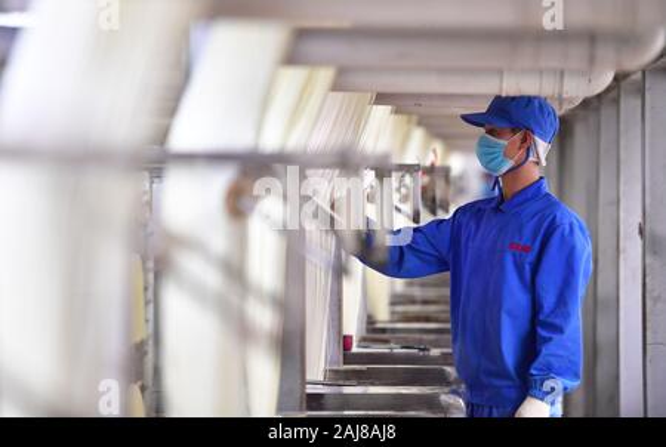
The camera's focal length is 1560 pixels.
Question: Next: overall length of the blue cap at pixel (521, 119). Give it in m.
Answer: 0.265

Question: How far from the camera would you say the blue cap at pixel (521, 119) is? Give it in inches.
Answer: 164.7

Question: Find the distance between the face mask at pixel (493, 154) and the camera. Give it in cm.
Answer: 424.9

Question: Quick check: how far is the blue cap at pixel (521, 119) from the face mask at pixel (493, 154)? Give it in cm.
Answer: 13.3

